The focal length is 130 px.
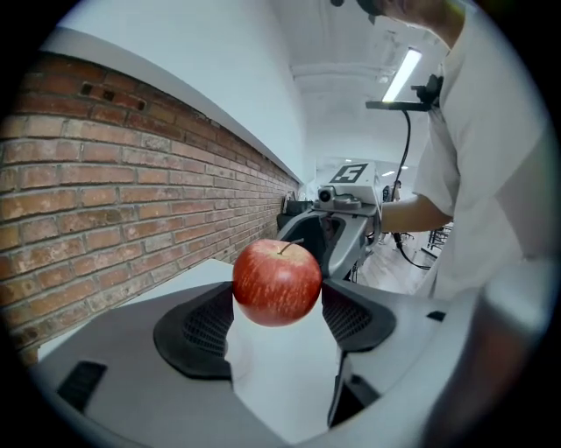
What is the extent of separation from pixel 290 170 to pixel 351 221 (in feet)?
5.00

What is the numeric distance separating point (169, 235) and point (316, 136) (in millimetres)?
3316

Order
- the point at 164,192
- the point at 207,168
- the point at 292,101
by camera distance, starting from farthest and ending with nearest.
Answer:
the point at 292,101, the point at 207,168, the point at 164,192

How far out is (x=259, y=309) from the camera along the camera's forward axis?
0.245 feet

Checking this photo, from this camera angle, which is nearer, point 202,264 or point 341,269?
point 341,269

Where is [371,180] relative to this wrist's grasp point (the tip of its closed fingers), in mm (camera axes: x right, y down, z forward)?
(114, -107, 40)

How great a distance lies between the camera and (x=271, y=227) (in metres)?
1.48

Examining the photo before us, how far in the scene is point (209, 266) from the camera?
0.56m

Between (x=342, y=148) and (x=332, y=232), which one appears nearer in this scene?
(x=332, y=232)

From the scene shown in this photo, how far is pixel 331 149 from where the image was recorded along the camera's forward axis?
272.4 cm

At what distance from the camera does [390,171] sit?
2950 mm

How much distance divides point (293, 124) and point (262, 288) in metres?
1.85

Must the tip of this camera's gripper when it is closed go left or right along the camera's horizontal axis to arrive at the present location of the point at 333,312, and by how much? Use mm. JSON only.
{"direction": "right", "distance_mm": 27}

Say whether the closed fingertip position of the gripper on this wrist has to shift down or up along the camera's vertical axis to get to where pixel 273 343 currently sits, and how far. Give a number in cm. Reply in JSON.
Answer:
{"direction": "down", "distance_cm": 24.2}

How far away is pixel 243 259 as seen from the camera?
0.09 meters

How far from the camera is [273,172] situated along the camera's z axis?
1.36 m

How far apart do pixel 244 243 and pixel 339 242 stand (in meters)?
0.91

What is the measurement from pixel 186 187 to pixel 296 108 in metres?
1.89

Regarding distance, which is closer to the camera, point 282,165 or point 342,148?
point 282,165

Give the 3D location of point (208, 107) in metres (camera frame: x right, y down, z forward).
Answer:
(-0.272, -0.442, 0.378)

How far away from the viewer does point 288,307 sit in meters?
0.07

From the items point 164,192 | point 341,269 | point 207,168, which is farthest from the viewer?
point 207,168

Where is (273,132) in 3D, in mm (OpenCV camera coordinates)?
(-44, -678, 896)

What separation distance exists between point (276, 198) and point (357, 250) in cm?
146.1

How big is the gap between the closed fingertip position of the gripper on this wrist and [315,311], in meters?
0.34

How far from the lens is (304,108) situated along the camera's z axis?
2.08 m

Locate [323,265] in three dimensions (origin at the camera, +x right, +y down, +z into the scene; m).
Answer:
(0.039, 0.039, 0.108)
